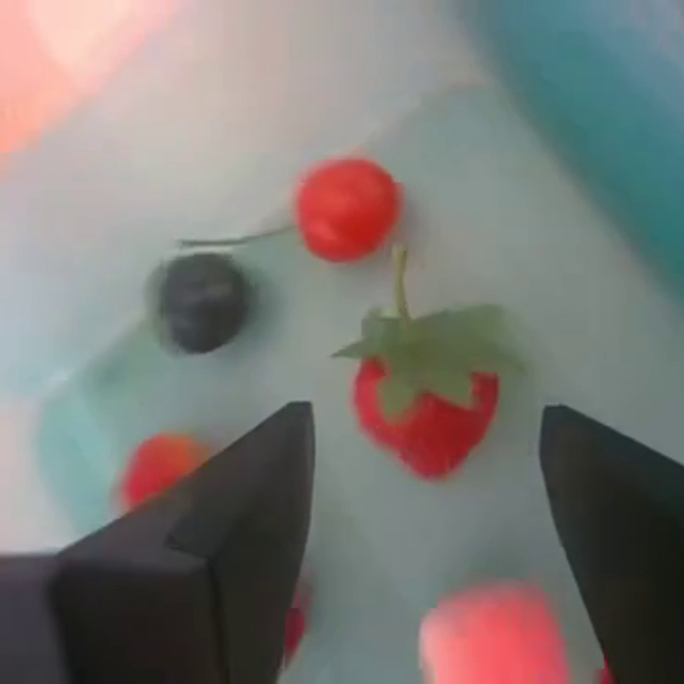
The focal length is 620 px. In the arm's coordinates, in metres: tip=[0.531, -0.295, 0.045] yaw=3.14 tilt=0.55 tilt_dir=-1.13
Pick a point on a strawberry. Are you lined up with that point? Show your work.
Strawberry: at (434, 358)
Where the gripper would land: (460, 441)
Offset right in the image ≈ -0.005 m
Offset up in the image ≈ 0.018 m
Image right, in the arm's axes = (cos(yaw), sin(yaw)) = (cos(3.14), sin(3.14)) = (-1.000, 0.002)
Image up, in the arm's axes = (-sin(yaw), cos(yaw)) = (-0.002, -1.000)
Move = offset right * image right + offset up * image up = -0.005 * (-1.000, 0.002) + 0.018 * (-0.002, -1.000) = (0.005, -0.018) m
Goal = tip + move = (0.531, -0.295) + (0.005, -0.018) = (0.536, -0.313) m
Length of the move = sqrt(0.005^2 + (-0.018)^2) = 0.019 m
Lined up (within 0.02 m)? 0.019 < 0.02, so yes
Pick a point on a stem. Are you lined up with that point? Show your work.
Stem: at (399, 247)
Where the gripper would land: (460, 441)
Offset right in the image ≈ -0.016 m
Offset up in the image ≈ 0.050 m
Image right, in the arm's axes = (cos(yaw), sin(yaw)) = (cos(3.14), sin(3.14)) = (-1.000, 0.002)
Image up, in the arm's axes = (-sin(yaw), cos(yaw)) = (-0.002, -1.000)
Move = offset right * image right + offset up * image up = -0.016 * (-1.000, 0.002) + 0.050 * (-0.002, -1.000) = (0.016, -0.050) m
Goal = tip + move = (0.531, -0.295) + (0.016, -0.050) = (0.547, -0.345) m
Length of the move = sqrt(0.016^2 + (-0.050)^2) = 0.052 m
Lined up (within 0.02 m)? 0.052 >= 0.02, so no
